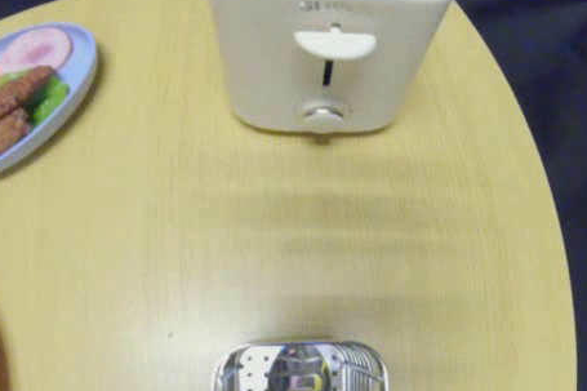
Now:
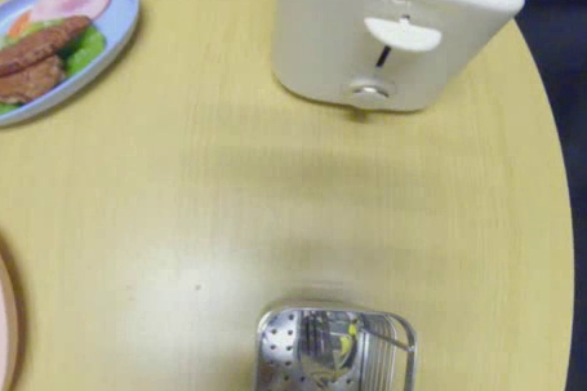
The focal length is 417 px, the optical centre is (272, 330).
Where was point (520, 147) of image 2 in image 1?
[493, 155]
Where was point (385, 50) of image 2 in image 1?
[326, 66]
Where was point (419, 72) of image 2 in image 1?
[369, 86]
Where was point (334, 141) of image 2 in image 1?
[298, 171]
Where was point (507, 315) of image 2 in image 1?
[503, 332]
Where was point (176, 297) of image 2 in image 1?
[150, 343]
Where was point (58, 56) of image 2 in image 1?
[23, 108]
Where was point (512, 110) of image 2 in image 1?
[480, 117]
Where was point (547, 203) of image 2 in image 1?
[530, 209]
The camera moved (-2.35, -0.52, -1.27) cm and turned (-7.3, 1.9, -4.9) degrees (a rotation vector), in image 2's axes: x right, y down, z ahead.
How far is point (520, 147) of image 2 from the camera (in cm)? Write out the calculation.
In image 1: (493, 155)
Lens distortion: too large to triangulate
Depth by eye: about 27.8 cm
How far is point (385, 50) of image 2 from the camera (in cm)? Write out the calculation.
In image 1: (326, 66)
Lens distortion: too large to triangulate
Depth by eye: about 17.3 cm
